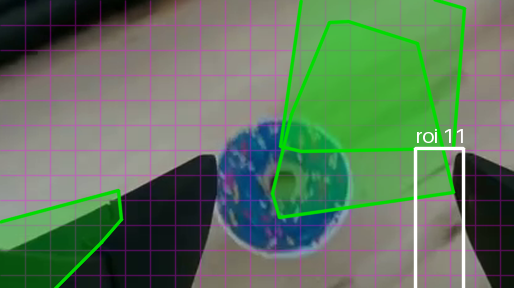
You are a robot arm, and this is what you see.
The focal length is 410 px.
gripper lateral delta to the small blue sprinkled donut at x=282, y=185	left: 1.6 cm
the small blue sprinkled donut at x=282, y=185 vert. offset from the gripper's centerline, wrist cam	down: 1.4 cm
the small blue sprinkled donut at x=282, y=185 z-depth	13.0 cm
